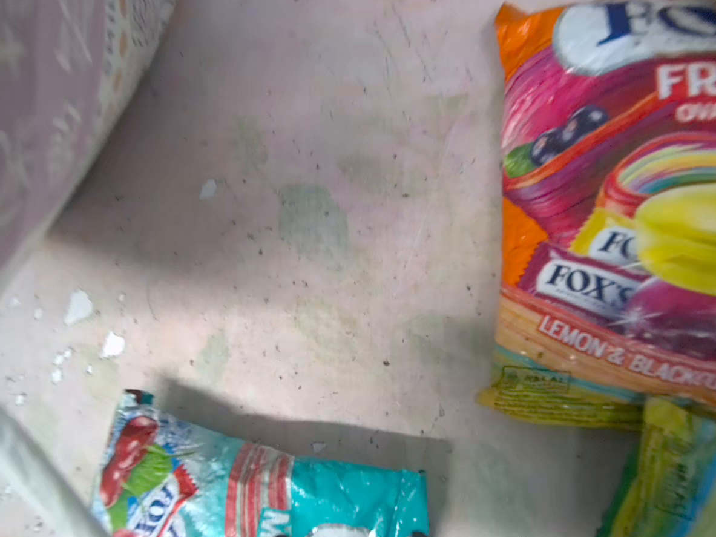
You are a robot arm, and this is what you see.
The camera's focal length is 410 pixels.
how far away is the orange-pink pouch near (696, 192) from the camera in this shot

about 12 centimetres

